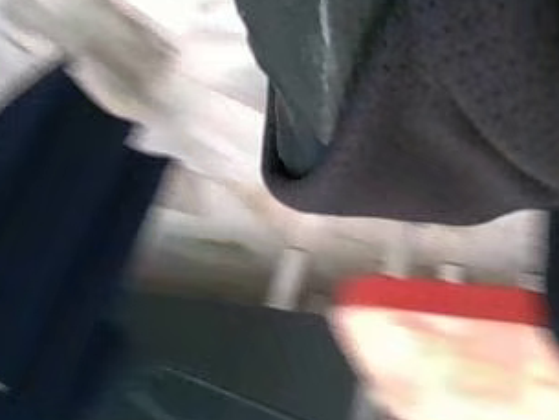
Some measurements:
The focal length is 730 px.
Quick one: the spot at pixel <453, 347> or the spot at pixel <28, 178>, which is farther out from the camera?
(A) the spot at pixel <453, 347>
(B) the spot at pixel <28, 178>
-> (B) the spot at pixel <28, 178>
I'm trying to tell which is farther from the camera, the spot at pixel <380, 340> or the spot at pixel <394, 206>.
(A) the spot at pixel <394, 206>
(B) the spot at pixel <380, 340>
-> (B) the spot at pixel <380, 340>
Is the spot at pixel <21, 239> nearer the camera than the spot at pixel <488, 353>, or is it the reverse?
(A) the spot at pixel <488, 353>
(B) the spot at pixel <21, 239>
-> (A) the spot at pixel <488, 353>
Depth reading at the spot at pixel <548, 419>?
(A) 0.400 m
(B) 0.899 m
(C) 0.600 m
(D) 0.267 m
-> (A) 0.400 m
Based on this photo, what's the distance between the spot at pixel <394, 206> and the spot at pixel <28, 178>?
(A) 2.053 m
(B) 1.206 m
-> (B) 1.206 m
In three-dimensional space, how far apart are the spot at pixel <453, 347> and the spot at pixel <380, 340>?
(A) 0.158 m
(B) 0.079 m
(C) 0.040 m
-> (C) 0.040 m
